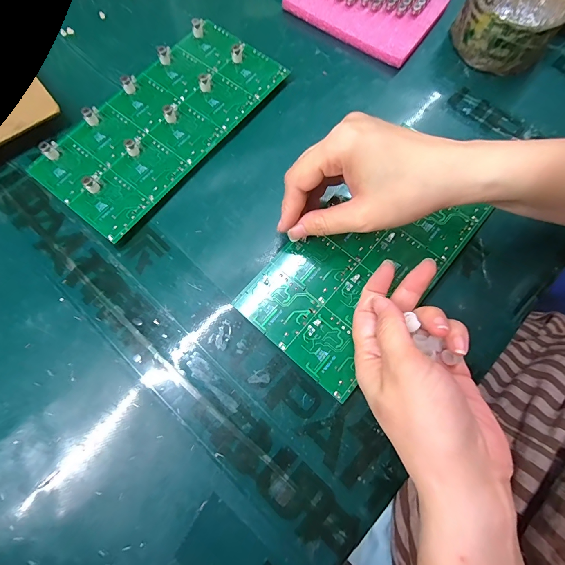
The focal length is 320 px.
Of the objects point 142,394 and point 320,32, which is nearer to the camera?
point 142,394

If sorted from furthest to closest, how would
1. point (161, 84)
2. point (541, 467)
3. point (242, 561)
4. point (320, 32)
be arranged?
point (320, 32), point (161, 84), point (541, 467), point (242, 561)

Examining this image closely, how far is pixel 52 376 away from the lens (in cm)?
23.3

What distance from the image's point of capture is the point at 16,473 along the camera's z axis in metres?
0.213

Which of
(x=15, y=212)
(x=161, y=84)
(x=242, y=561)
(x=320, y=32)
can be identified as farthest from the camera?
(x=320, y=32)

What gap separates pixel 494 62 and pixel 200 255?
1.120ft

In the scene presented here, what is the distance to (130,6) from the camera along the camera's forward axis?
335 mm

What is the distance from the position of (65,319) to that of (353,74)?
0.345 metres

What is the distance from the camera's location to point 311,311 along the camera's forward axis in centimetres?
24.1

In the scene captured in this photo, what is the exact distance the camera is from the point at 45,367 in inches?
9.23

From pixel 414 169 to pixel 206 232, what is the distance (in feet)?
0.542

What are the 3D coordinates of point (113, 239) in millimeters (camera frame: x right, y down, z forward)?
(-135, -34, 253)

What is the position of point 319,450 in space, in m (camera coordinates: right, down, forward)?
(0.026, 0.118, 0.223)

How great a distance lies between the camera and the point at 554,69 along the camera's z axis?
1.070 feet

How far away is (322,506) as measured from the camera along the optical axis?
0.214 metres

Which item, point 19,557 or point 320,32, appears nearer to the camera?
point 19,557

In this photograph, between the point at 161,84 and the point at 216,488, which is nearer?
the point at 216,488

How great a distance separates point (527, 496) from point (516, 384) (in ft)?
0.311

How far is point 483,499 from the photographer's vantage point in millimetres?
145

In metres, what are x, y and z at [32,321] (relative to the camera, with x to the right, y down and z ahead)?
(-0.192, 0.030, 0.244)

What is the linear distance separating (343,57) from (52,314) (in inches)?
14.18

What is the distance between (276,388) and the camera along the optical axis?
0.234 metres

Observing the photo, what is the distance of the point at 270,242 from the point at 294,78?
179 mm
